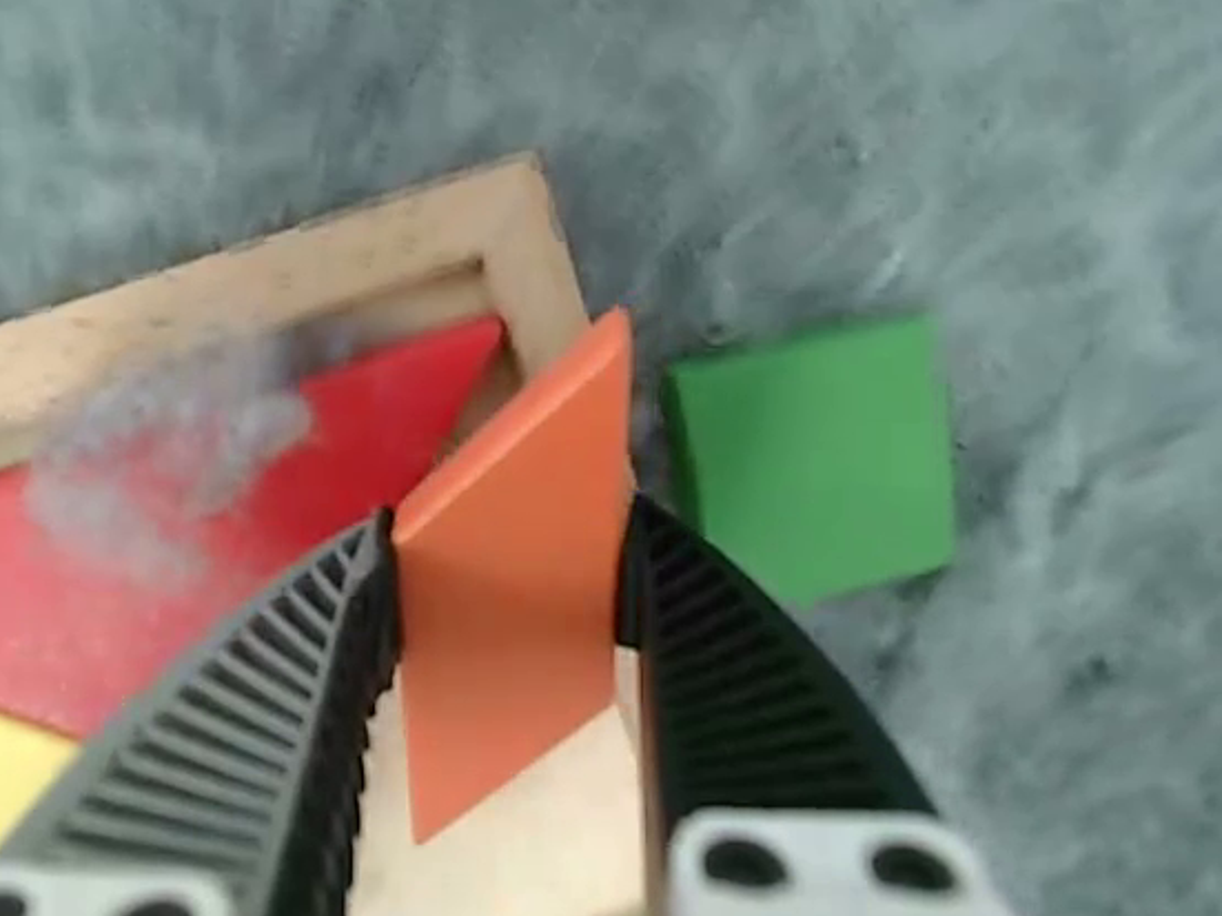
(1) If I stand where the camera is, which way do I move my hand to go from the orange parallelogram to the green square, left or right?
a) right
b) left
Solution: a
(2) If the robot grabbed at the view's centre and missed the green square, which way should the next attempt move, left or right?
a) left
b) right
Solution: b
